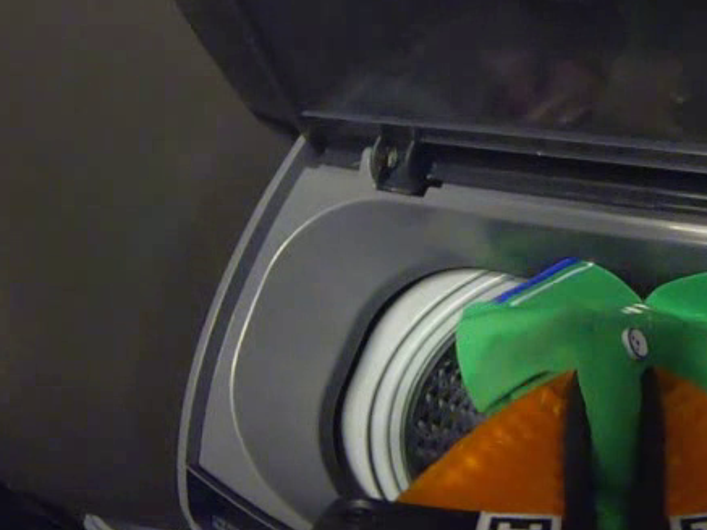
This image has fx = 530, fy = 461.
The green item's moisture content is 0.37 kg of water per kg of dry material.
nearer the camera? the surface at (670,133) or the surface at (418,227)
the surface at (670,133)
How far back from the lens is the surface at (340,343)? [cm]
32 cm
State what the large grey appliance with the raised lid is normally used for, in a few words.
Washing or spinning clothes
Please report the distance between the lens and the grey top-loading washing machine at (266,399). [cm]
28 cm
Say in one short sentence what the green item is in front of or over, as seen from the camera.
The green item is over the round opening of the machine.
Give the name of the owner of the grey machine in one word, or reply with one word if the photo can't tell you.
Unknown
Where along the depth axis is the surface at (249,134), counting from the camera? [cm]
32 cm
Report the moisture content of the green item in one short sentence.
The green item's moisture content is 0.37 kg of water per kg of dry material.
